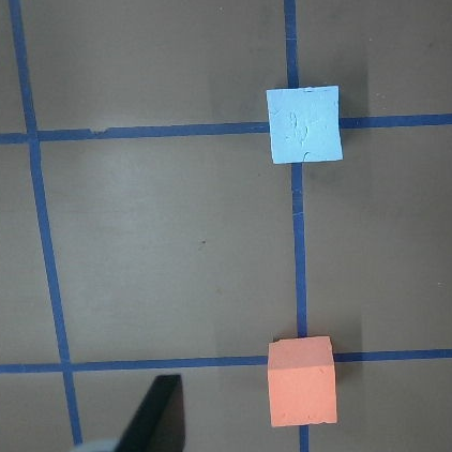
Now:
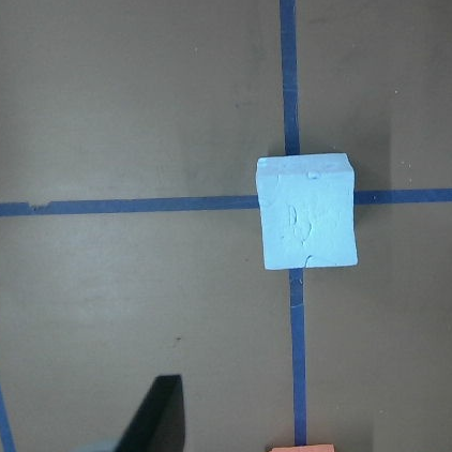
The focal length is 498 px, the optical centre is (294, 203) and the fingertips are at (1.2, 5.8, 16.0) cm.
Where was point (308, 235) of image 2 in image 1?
[305, 136]
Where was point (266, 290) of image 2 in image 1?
[274, 201]
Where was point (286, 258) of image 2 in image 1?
[289, 154]
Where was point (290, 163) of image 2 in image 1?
[292, 89]
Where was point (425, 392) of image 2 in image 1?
[403, 289]
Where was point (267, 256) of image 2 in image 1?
[275, 153]
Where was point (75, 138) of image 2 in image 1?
[129, 77]
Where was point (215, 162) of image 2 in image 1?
[235, 95]
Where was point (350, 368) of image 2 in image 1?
[342, 267]
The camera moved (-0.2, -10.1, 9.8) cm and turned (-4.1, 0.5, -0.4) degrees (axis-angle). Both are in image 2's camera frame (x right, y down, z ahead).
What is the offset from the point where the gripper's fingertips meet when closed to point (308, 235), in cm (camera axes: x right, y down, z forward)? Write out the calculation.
Match in image 1: (305, 136)
Lens distortion: small
Corrected for the turn = (305, 136) rotated by (4.1, -0.5, 0.4) degrees = (301, 99)
Shift in y = 99 − 235 = -136 px
Pixels from centre = 99 − 203 = -104 px
Depth = (focal length × move down − pixels from centre × move ahead) ÷ shift = (498 × (-10.1) − (-104) × 9.8) ÷ (-136) = (-5029.8 − (-1019.2)) ÷ (-136) = -4010.6 ÷ (-136) = 29.5 cm
Right of the camera = (x − centre x) × depth ÷ focal length = (308 − 294) × 29.5 ÷ 498 = 0.8 cm
Down from the camera = (y − centre y) × depth ÷ focal length = (235 − 203) × 29.5 ÷ 498 = 1.9 cm
From the fingertips = (right, down, depth) − fingertips = (0.8, 1.9, 29.5) − (1.2, 5.8, 16.0) = (-0.4, -3.9, 13.5) cm
Between the fingers? no
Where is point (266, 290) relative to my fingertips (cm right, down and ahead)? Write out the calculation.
Match in image 1: (274, 201)
Lens distortion: small
Corrected for the turn = (274, 201) rotated by (4.1, -0.5, 0.4) degrees = (270, 165)
Shift in y = 165 − 290 = -125 px
Pixels from centre = 165 − 203 = -38 px
Depth = (focal length × move down − pixels from centre × move ahead) ÷ shift = (498 × (-10.1) − (-38) × 9.8) ÷ (-125) = (-5029.8 − (-372.4)) ÷ (-125) = -4657.4 ÷ (-125) = 37.3 cm
Right of the camera = (x − centre x) × depth ÷ focal length = (266 − 294) × 37.3 ÷ 498 = -2.1 cm
Down from the camera = (y − centre y) × depth ÷ focal length = (290 − 203) × 37.3 ÷ 498 = 6.5 cm
From the fingertips = (right, down, depth) − fingertips = (-2.1, 6.5, 37.3) − (1.2, 5.8, 16.0) = (-3.3, 0.7, 21.3) cm
Between the fingers? no
